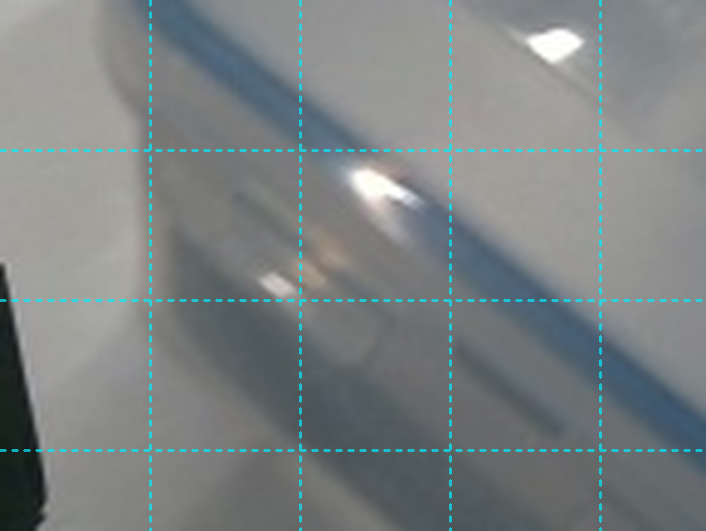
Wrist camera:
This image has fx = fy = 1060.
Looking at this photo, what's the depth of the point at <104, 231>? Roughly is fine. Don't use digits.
One hundred sixty-four millimetres.
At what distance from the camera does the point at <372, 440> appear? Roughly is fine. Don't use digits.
One hundred fifty-four millimetres.
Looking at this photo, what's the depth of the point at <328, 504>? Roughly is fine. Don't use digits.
One hundred forty-eight millimetres.
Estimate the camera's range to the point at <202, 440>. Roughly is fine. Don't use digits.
One hundred fifty millimetres.
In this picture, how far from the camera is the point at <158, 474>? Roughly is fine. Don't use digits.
One hundred forty-six millimetres.
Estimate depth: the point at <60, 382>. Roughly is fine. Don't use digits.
One hundred fifty millimetres.
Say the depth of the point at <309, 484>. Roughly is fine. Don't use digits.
One hundred forty-nine millimetres.
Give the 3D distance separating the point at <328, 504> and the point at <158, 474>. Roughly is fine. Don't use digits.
Twenty-four millimetres.
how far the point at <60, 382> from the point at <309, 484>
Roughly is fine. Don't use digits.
Thirty-seven millimetres.
